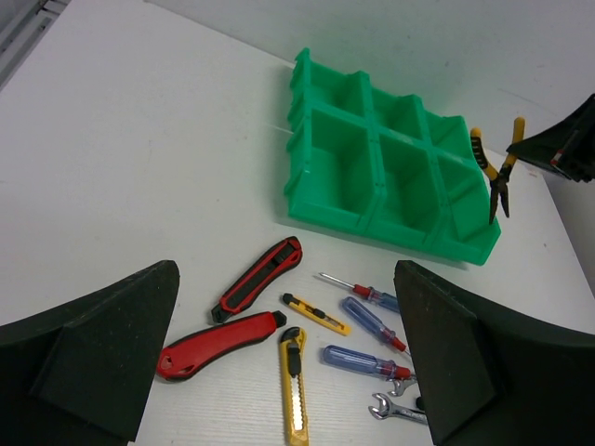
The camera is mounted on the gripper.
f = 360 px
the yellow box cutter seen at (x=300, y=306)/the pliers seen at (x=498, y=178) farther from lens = the pliers
